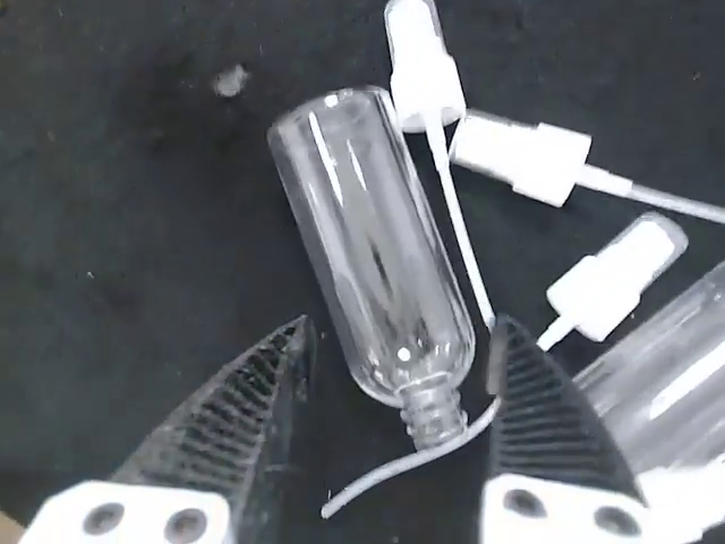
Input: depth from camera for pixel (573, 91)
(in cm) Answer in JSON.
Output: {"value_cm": 17.8}
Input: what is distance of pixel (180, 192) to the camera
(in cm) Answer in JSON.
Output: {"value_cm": 18.5}
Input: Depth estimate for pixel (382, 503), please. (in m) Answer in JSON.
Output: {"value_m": 0.181}
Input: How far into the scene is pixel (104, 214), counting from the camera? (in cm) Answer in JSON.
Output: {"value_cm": 18.7}
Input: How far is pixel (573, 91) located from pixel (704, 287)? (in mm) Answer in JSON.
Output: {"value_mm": 79}
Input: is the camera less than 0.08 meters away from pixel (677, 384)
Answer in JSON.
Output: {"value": false}
